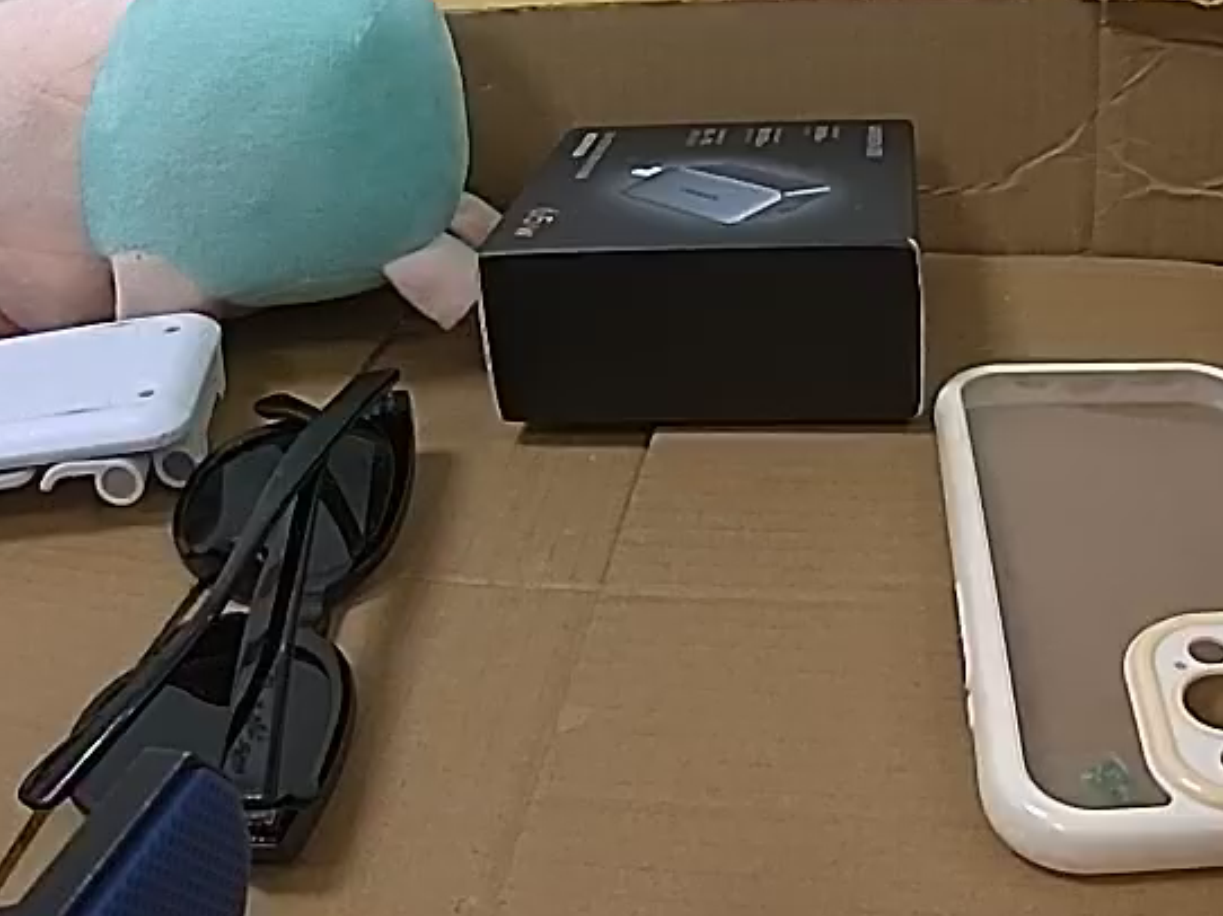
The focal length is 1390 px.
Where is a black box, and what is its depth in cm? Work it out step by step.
Pixel: (669, 274)
Edges: (481, 278), (918, 270)
Size in the image = sqrt((918 - 481)^2 + (278 - 270)^2) = 437 px
Physical size: about 9.7 cm
Depth = focal length * physical size / size in the image = 1390 * 9.7 / 437 = 30.9 cm
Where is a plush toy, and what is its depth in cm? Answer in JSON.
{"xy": [242, 131], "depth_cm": 32.0}
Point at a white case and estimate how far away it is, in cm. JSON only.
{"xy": [104, 407], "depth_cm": 28.6}
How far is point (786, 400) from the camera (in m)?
0.316
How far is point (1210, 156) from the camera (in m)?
0.392
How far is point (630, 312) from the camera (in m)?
0.308
